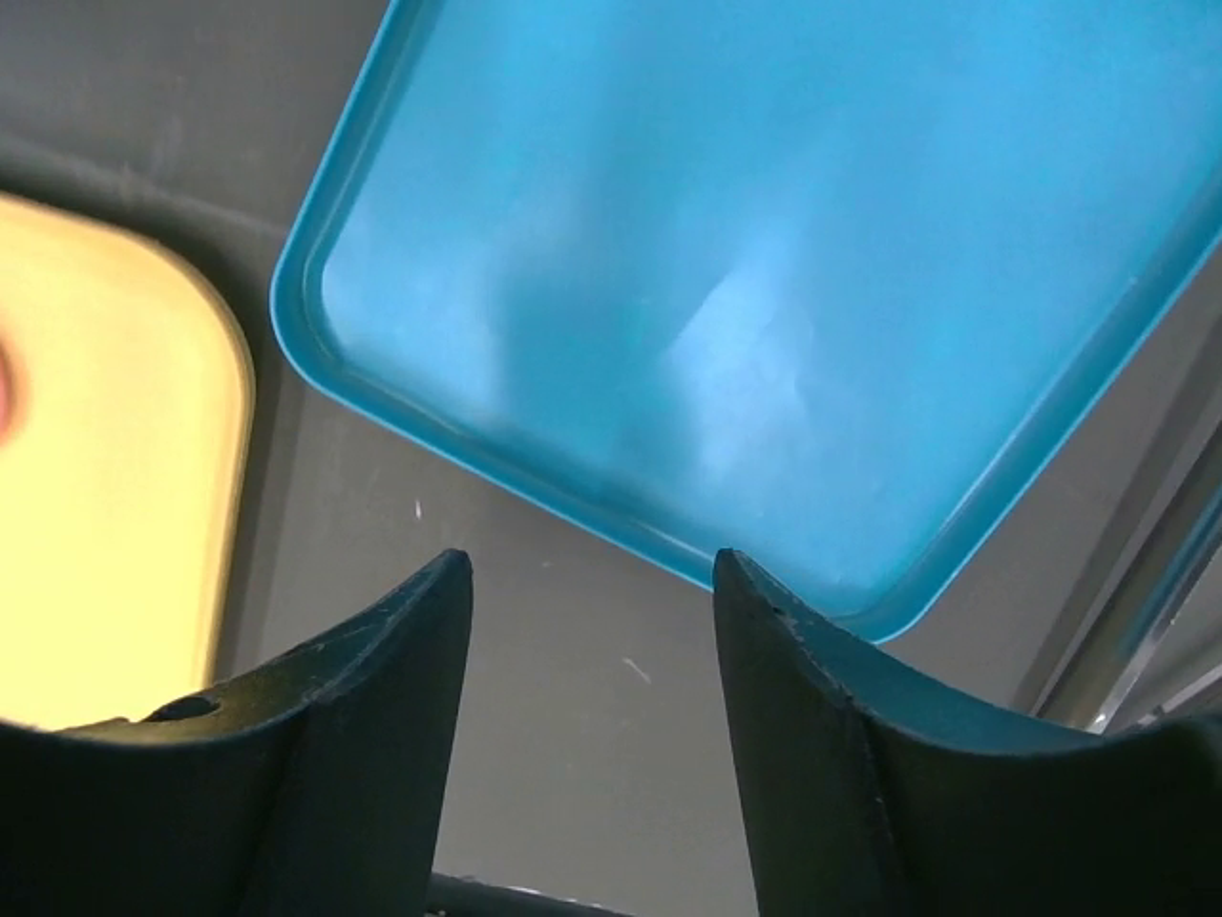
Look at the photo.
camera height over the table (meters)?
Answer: 0.187
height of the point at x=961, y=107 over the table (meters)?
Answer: 0.000
